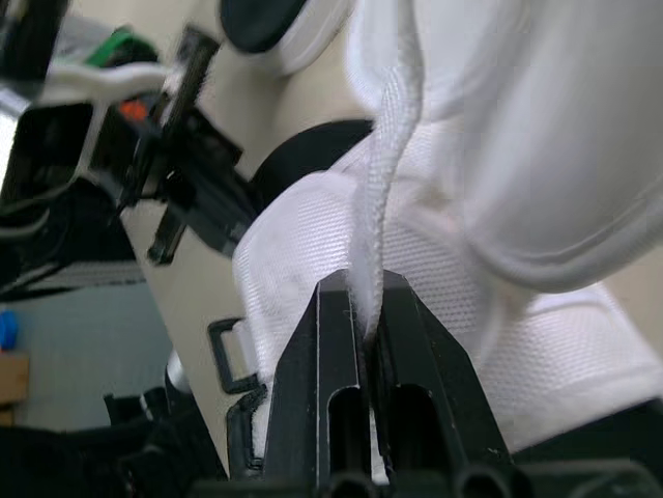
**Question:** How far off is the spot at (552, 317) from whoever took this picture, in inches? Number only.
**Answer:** 4.1

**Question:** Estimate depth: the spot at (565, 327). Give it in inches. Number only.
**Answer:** 4.0

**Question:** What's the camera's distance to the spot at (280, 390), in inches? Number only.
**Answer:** 2.5

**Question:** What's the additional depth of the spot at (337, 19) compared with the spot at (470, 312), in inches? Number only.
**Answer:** 4.0

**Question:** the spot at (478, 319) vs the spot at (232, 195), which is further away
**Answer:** spot at (232, 195)

